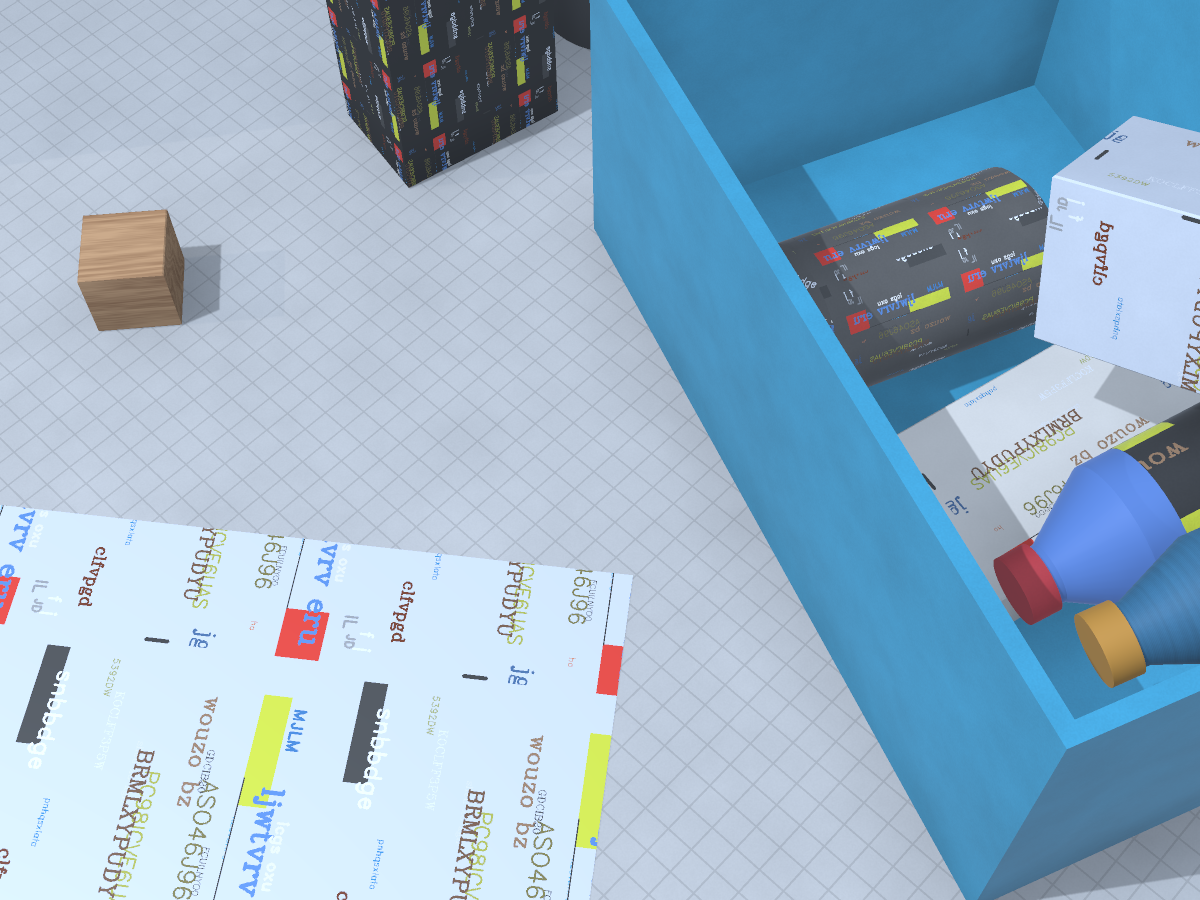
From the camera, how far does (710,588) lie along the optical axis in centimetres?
75.7

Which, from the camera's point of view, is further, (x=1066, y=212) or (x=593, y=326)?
(x=593, y=326)

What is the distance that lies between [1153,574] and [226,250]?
1.565ft

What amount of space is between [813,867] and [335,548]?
9.95 inches

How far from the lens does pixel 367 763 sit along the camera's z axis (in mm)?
715

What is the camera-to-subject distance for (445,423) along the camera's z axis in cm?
80.4

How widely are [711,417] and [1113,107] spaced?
0.263m

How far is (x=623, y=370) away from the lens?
819 mm

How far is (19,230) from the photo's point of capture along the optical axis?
867 mm

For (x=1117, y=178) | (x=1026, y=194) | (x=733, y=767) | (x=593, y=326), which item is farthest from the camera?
(x=593, y=326)

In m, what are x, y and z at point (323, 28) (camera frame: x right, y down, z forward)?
(-0.152, -0.232, 0.941)

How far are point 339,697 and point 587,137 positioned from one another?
1.097ft

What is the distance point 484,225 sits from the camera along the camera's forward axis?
86.6 centimetres

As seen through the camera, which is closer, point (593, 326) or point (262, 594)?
point (262, 594)

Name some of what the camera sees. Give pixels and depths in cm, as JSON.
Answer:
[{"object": "jar", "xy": [927, 272], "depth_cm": 75.4}, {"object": "block", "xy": [131, 270], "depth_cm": 80.2}]

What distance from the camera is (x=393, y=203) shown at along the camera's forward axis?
87.4 cm

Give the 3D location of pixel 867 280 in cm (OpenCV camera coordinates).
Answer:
(11.7, -7.4, 74.9)

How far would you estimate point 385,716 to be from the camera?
726 millimetres
